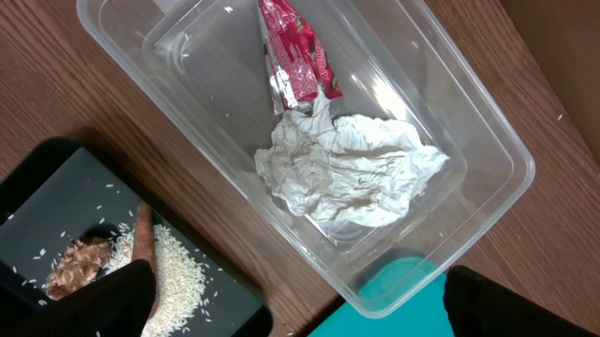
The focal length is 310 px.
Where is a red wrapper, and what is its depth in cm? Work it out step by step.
Position in the image: (301, 71)
Edges: (266, 58), (323, 48)
Apparent size = √((323 - 266)² + (58 - 48)²) = 58 px
Actual size ≈ 5.3 cm
Distance = focal length · actual size / apparent size = 310 · 5.3 / 58 = 28.3 cm
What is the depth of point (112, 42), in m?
0.199
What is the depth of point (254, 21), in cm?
29.4
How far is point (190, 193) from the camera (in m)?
0.313
